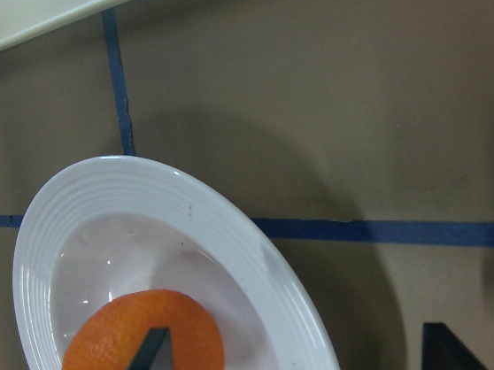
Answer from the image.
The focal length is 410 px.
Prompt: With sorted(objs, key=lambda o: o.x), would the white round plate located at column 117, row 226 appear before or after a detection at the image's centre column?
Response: before

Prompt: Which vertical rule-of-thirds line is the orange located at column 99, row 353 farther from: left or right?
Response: right

